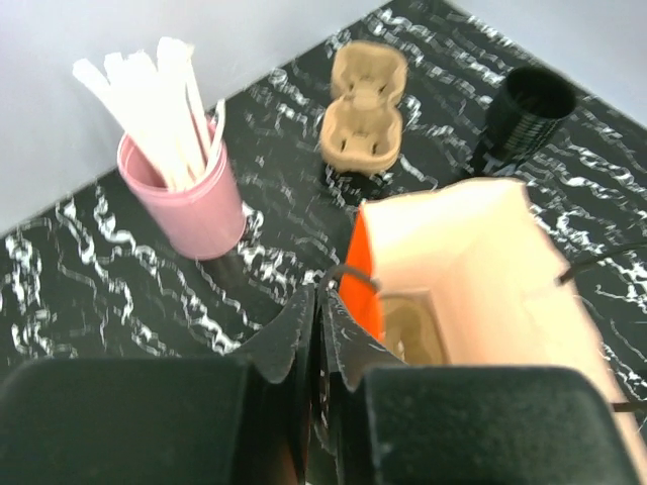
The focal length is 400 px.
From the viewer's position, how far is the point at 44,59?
40.8 centimetres

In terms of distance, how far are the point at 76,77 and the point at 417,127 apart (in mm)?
461

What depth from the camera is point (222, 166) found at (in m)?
0.405

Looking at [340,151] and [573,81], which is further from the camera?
[573,81]

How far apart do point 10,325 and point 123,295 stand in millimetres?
133

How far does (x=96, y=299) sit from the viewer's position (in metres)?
0.484

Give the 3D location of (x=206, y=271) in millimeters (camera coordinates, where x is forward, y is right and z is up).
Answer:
(505, -151, -32)

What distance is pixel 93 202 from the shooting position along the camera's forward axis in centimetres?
54.2

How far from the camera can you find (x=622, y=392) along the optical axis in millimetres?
457

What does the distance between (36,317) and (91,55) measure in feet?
1.036

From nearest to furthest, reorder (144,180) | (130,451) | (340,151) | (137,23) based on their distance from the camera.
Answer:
(130,451) < (144,180) < (137,23) < (340,151)

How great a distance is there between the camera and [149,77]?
14.32 inches

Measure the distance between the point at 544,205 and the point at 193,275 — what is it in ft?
1.627

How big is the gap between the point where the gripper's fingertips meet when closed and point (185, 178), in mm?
338

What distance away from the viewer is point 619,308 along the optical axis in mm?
501

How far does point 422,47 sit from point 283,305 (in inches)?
20.62

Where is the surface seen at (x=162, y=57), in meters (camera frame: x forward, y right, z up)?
(0.361, -0.150, 0.175)

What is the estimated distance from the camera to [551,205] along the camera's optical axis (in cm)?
56.3

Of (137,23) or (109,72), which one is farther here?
(137,23)

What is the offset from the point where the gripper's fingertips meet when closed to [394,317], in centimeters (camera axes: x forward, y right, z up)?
(30.7, 8.3, -6.3)

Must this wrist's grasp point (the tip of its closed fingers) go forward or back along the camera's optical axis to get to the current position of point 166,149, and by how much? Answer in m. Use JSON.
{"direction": "forward", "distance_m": 0.258}

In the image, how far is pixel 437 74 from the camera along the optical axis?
66.8 centimetres

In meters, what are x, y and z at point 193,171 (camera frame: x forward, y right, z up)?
(0.435, -0.145, 0.083)

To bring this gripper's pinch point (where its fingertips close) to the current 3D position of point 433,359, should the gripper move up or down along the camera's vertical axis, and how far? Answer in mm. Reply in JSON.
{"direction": "down", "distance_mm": 104}

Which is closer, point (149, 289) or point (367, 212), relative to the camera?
point (367, 212)

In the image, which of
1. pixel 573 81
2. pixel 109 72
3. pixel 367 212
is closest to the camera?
pixel 367 212

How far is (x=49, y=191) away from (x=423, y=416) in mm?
622
